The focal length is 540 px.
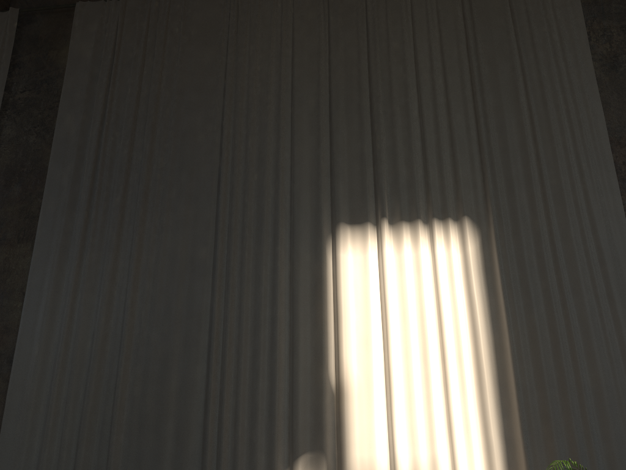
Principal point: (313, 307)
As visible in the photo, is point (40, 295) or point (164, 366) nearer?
point (164, 366)

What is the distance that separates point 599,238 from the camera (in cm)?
654

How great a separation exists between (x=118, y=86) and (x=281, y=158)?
290 cm

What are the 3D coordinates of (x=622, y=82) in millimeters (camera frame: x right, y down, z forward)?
(4243, -3092, 7377)

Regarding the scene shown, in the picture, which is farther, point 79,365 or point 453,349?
point 79,365

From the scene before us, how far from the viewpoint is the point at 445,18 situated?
7.81m

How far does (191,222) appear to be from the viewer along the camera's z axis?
722cm

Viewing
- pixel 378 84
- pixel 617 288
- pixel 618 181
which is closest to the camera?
pixel 617 288

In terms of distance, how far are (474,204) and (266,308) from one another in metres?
2.98

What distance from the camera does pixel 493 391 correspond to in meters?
6.12

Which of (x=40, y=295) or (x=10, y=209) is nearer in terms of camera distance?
(x=40, y=295)

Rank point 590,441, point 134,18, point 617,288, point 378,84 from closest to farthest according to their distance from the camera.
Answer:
point 590,441
point 617,288
point 378,84
point 134,18

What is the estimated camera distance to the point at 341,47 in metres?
7.86

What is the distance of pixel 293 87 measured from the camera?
25.3 ft

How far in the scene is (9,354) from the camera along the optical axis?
7061 millimetres

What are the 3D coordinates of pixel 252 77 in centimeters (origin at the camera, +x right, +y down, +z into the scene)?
(-89, -335, 783)

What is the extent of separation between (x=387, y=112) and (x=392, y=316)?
2.97 meters

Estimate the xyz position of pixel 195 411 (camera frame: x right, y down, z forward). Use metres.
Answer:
(-1.40, 1.24, 6.41)

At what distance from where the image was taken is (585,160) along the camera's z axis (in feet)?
22.6

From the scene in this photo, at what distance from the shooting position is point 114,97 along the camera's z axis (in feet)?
26.3

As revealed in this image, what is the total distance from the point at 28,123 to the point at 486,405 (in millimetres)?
7742

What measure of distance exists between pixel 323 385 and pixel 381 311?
45.7 inches

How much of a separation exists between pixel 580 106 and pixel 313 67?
146 inches
